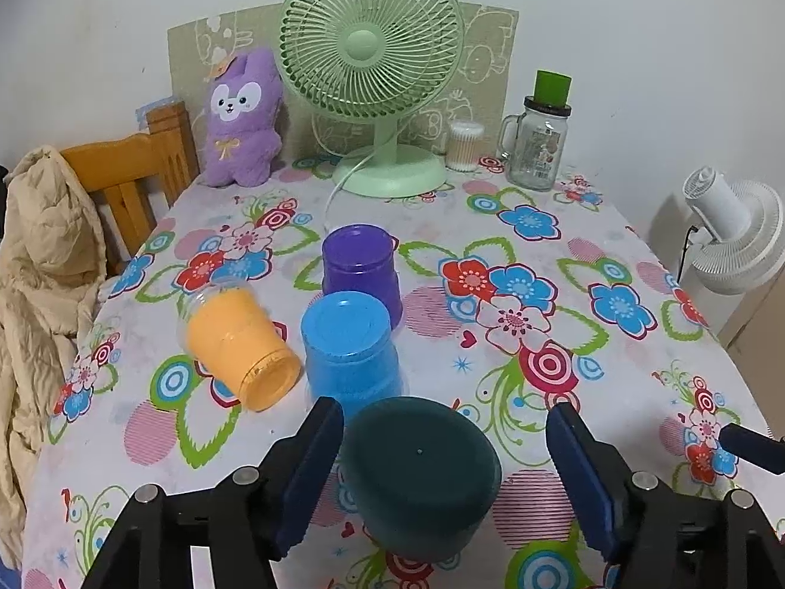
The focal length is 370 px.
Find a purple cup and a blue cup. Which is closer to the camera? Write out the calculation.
Purple cup: pixel (355, 253), depth: about 25.6 cm
Blue cup: pixel (346, 328), depth: about 20.4 cm
Compare the depths: 20.4 < 25.6
Closer to the camera: blue cup
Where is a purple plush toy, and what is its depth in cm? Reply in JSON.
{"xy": [243, 142], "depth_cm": 44.8}
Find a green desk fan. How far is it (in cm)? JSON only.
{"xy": [372, 26], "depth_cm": 29.1}
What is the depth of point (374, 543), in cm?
18.5
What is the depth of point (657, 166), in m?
0.68
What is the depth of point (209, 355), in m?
0.22
